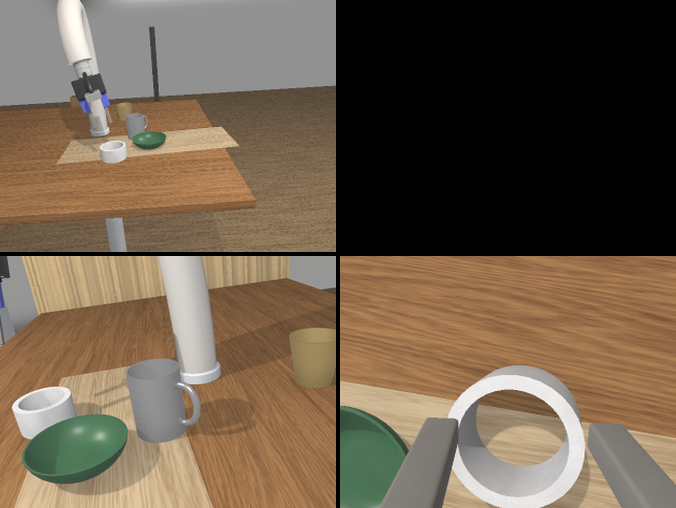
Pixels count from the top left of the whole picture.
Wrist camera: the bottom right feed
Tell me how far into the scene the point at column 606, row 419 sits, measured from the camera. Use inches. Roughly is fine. About 10 inches from the camera.
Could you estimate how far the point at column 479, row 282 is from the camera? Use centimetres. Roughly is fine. The camera is 24 centimetres from the point at column 479, row 282.
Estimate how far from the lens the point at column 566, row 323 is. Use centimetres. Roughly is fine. Roughly 24 centimetres.
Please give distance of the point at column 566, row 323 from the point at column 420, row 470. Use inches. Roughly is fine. Approximately 7 inches.
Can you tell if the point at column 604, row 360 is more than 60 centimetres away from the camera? No.
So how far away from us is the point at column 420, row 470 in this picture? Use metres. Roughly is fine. 0.07 metres, roughly.
